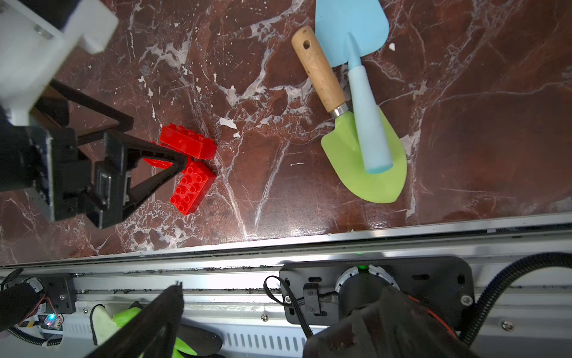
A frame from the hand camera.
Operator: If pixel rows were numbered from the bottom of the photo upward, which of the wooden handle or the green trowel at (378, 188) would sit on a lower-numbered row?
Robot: The green trowel
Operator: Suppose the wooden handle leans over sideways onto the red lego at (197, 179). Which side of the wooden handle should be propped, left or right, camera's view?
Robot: Left
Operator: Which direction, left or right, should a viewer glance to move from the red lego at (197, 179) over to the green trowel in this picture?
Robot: Right
